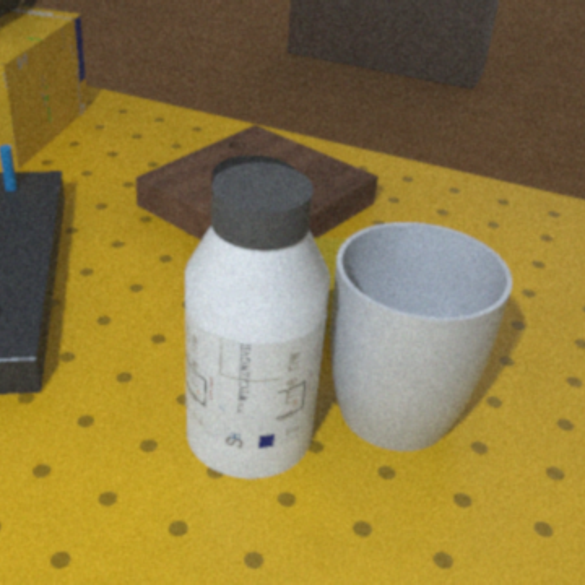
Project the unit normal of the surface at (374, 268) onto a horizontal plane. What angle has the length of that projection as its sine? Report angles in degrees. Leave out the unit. 88
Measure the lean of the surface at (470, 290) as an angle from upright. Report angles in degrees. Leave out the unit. 2
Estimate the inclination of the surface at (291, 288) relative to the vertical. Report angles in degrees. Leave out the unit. 26
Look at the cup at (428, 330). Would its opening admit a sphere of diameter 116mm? no
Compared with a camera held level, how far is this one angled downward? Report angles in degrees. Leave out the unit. 36
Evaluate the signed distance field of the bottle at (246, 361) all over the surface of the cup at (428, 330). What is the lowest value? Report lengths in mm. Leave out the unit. 5
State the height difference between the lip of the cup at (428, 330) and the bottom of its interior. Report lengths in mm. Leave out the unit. 58
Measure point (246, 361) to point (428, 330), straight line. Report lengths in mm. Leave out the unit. 57
